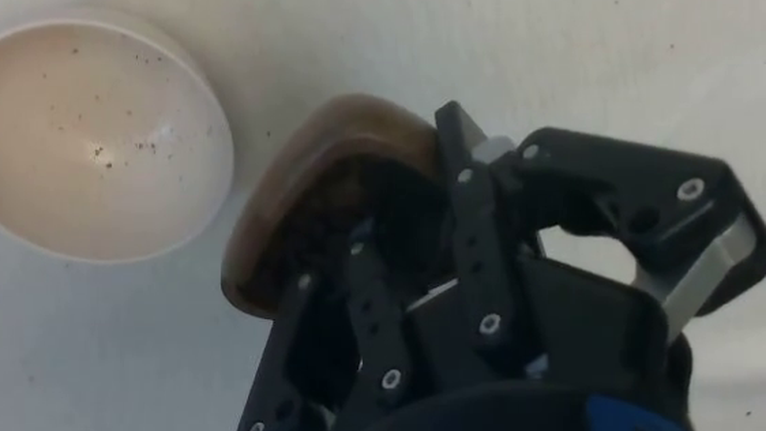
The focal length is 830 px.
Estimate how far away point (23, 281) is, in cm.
46.2
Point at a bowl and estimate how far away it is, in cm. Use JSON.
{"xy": [86, 137], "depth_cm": 40.2}
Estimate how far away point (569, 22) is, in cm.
38.6
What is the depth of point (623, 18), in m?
0.387
